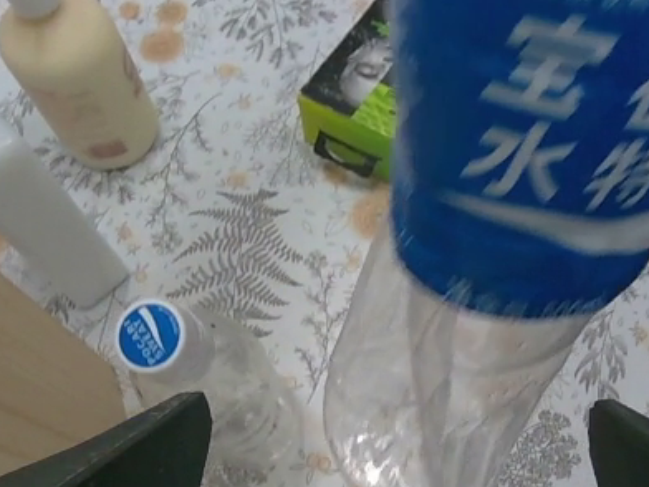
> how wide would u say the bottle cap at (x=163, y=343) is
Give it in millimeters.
Around 36 millimeters.
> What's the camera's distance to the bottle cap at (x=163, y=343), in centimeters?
Around 24.6 centimeters.
